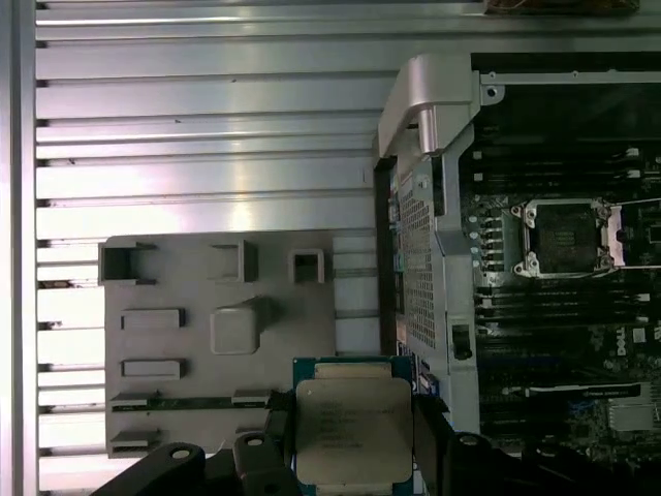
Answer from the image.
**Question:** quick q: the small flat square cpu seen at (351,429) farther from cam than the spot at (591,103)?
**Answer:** No.

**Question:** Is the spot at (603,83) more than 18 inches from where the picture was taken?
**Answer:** No.

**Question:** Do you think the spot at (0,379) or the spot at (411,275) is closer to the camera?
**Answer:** It's the spot at (411,275).

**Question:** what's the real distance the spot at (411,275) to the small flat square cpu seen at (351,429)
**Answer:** Best guess: 7.4 inches.

